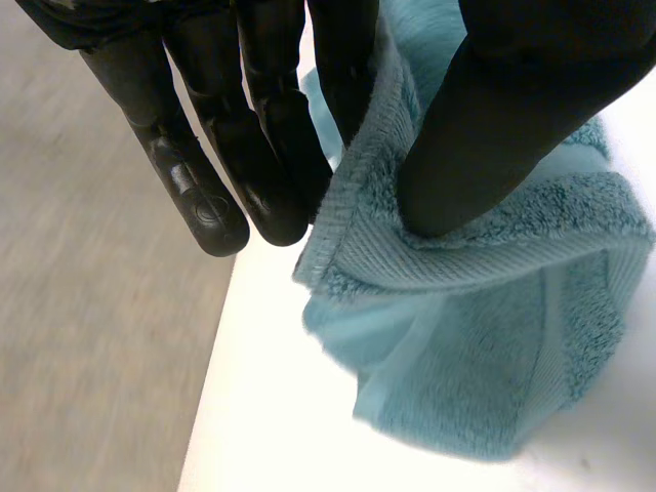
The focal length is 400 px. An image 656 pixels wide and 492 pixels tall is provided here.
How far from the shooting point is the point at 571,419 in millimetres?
184

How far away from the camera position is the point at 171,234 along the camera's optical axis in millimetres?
680

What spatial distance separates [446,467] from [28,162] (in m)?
0.671

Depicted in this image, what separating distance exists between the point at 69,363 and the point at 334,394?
0.434 m

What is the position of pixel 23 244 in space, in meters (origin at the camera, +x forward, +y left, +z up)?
(0.566, 0.434, 0.007)

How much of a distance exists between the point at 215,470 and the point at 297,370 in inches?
8.58

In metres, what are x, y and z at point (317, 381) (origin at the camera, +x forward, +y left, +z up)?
(0.388, 0.011, -0.128)

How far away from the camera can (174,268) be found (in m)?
0.674

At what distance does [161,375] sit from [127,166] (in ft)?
1.130

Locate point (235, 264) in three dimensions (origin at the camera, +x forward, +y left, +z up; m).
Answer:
(0.724, 0.168, -0.028)

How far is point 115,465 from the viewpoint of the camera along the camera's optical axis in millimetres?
578

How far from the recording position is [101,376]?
0.589 metres

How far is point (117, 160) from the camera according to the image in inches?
25.74

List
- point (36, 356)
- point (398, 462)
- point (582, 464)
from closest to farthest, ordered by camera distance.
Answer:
point (582, 464)
point (398, 462)
point (36, 356)

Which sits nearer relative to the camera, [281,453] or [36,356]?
[281,453]

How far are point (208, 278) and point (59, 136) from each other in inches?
12.42

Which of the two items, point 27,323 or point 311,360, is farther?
point 27,323

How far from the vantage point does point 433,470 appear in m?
0.240

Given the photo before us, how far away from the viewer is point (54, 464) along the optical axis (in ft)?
1.777

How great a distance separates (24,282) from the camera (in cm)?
55.8

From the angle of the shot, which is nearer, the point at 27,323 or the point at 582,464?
the point at 582,464

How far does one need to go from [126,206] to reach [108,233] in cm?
5.3

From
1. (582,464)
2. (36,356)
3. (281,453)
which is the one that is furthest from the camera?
(36,356)
